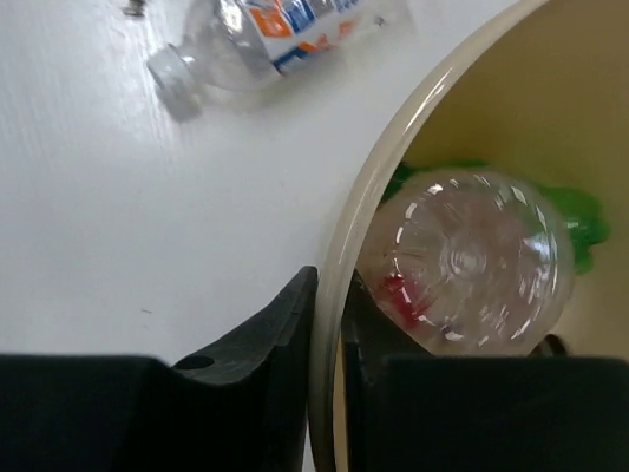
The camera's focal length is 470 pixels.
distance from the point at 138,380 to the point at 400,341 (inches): 2.4
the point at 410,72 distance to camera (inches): 13.8
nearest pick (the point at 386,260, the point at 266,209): point at 386,260
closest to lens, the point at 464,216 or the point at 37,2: point at 464,216
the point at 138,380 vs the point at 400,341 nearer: point at 138,380
